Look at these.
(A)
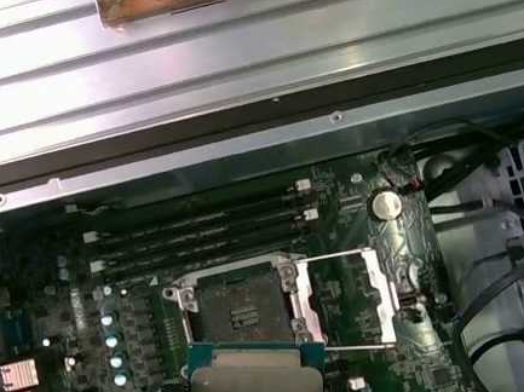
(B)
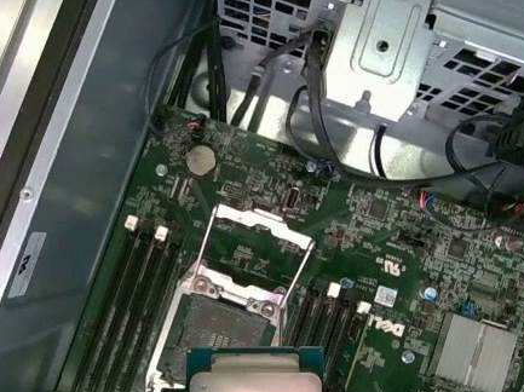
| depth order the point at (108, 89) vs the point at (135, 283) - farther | the point at (135, 283) |
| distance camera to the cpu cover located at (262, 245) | 320 millimetres |
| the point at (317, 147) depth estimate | 343 millimetres |
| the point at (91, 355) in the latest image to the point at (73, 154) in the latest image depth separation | 88 millimetres |
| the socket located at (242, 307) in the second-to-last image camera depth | 327 millimetres |
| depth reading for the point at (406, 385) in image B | 314 millimetres |
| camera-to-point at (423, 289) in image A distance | 338 millimetres |
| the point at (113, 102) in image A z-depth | 359 millimetres |
